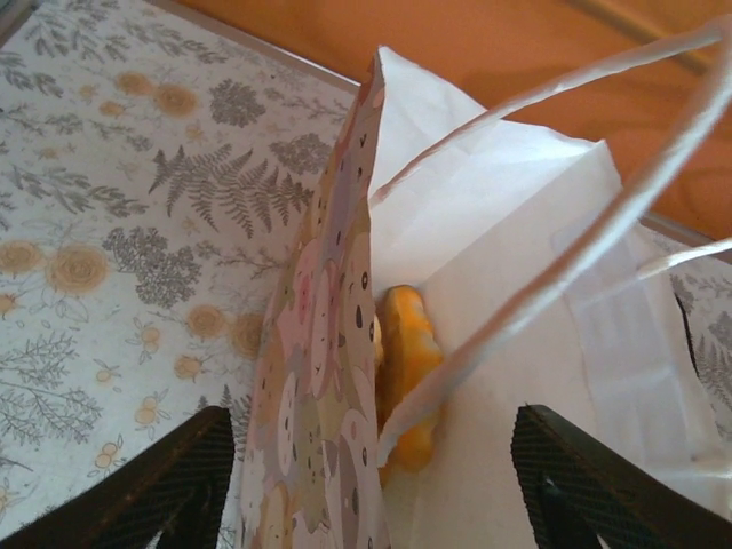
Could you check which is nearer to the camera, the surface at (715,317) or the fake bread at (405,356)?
fake bread at (405,356)

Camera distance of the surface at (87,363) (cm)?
32.5

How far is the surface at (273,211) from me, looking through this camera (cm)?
43.0

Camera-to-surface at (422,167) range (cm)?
20.7

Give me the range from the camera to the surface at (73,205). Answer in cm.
36.6

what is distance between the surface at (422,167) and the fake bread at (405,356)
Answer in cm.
14.2

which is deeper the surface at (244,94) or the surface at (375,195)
surface at (244,94)

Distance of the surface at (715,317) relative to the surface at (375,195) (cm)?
61.5

